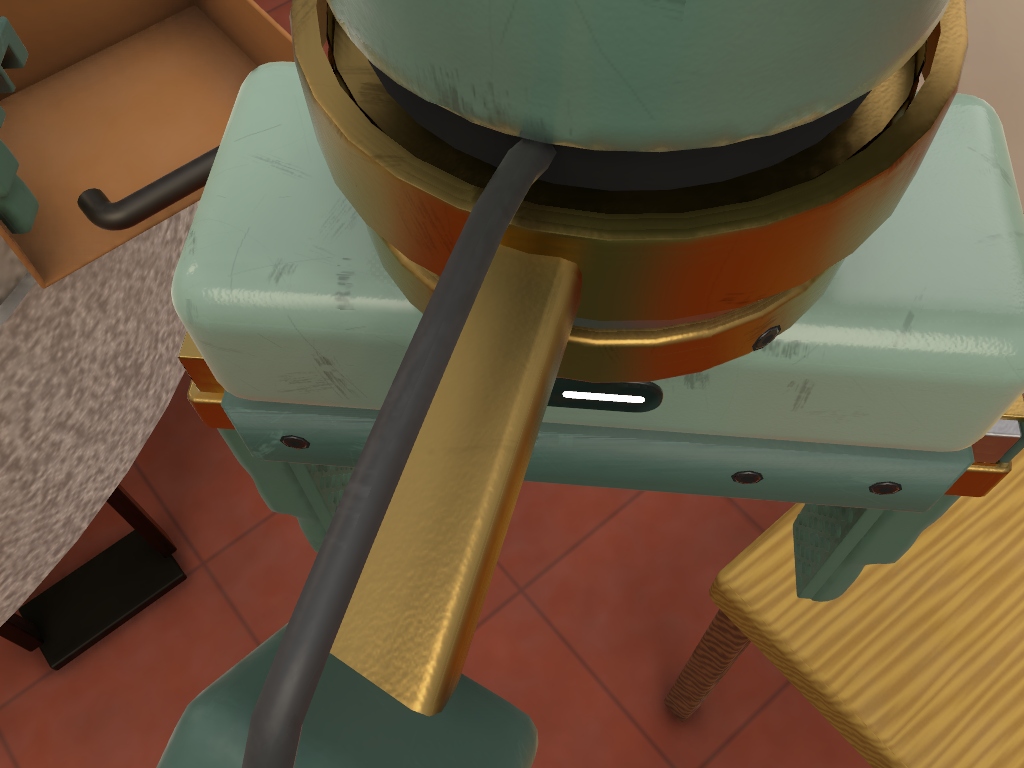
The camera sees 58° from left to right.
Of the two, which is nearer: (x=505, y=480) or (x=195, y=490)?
(x=505, y=480)

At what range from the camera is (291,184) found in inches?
4.83

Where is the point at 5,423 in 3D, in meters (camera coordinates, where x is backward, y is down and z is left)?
(-0.591, 0.025, 0.326)

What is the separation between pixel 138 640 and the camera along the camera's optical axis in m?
1.175

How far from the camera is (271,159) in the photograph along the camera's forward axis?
12.5cm

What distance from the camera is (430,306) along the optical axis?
6.4 centimetres

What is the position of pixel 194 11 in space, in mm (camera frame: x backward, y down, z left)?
(-594, -241, 205)

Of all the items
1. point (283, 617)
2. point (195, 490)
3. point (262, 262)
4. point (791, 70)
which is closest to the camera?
point (791, 70)

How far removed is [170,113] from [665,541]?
87.7 centimetres

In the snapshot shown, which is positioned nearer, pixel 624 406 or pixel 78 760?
pixel 624 406

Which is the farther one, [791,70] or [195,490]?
[195,490]

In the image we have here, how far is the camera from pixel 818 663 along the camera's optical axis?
2.232ft

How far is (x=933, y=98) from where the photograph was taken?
0.086m

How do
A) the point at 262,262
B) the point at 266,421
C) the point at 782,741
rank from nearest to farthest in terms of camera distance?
the point at 262,262, the point at 266,421, the point at 782,741

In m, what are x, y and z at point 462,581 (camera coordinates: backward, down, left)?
(-0.074, 0.016, 0.004)

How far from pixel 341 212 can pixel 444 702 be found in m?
0.069

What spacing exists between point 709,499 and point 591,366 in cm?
119.6

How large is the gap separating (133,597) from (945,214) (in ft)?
4.051

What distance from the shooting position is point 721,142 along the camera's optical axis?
2.94 inches

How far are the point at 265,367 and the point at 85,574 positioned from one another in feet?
4.015

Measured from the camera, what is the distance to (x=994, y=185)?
12.0cm

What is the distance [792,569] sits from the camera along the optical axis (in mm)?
717

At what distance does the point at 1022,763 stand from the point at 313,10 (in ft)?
2.403
